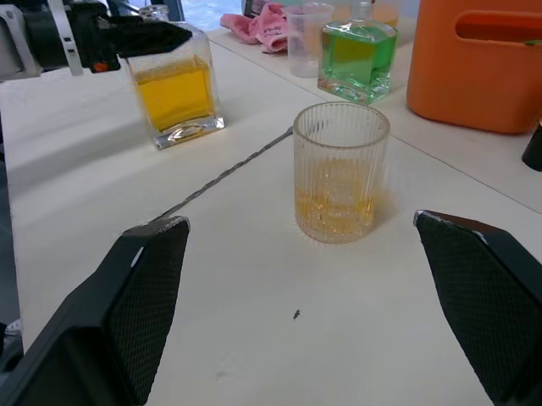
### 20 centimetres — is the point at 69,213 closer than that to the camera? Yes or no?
No

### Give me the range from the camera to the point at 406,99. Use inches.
16.6 inches

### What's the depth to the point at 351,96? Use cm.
45.1 centimetres

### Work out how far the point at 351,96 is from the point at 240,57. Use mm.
251 millimetres

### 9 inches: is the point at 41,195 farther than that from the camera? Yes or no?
Yes

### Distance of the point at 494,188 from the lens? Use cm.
31.3 centimetres

